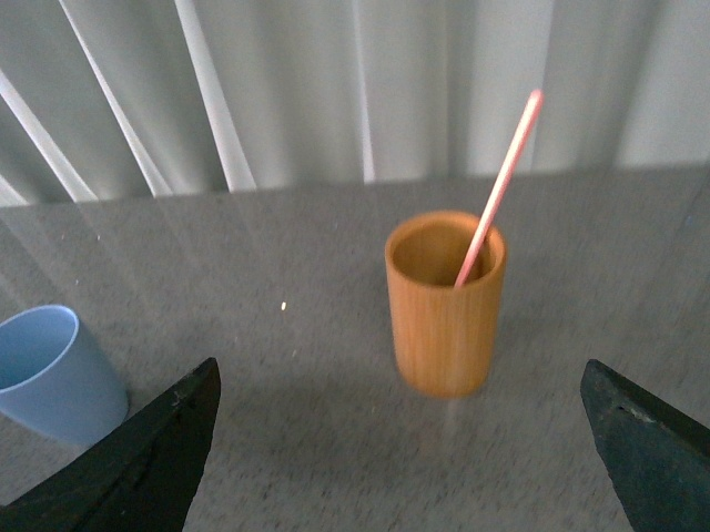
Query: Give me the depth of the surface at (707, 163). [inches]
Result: Approximately 21.3 in.
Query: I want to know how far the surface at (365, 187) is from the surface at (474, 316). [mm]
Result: Approximately 352 mm.
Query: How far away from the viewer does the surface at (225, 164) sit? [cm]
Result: Approximately 62.1 cm.
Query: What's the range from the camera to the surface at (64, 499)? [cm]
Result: Approximately 6.0 cm.
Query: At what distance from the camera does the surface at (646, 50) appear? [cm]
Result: Approximately 49.2 cm.
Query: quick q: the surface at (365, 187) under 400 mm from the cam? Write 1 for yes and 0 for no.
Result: 0
